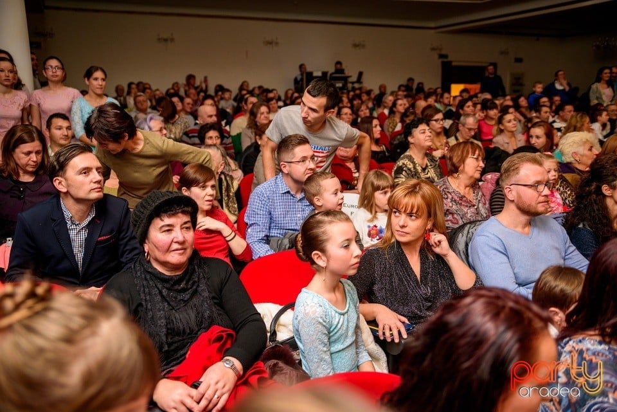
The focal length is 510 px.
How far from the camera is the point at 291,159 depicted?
3.14m

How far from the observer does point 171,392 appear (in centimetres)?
157

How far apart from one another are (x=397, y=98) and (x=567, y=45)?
10.3m

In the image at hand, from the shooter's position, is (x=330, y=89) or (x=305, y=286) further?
(x=330, y=89)

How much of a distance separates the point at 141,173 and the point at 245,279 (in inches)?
46.1

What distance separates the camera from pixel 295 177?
3.14 metres

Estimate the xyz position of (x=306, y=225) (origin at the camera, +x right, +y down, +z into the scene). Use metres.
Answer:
(-0.01, 0.08, 2.09)

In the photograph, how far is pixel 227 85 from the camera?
12.9m

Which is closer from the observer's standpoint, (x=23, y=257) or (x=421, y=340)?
(x=421, y=340)

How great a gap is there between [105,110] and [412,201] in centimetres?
171

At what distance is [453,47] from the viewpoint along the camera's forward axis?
50.1 feet

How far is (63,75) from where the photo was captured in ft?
15.5

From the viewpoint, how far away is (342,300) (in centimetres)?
204

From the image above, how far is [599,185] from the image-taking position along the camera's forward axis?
285 cm

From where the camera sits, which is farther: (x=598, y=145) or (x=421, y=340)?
(x=598, y=145)

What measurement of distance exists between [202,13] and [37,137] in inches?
398

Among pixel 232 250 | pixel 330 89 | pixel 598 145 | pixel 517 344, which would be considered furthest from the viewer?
pixel 598 145

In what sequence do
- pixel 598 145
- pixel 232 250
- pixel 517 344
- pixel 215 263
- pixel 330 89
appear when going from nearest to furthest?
1. pixel 517 344
2. pixel 215 263
3. pixel 232 250
4. pixel 330 89
5. pixel 598 145

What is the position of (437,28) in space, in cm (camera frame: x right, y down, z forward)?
(368, -507, 1448)

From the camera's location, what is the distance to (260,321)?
1886 mm

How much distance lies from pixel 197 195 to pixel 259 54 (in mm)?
10977

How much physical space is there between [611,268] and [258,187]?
86.3 inches

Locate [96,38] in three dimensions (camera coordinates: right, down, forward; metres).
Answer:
(-4.85, -3.83, 11.57)
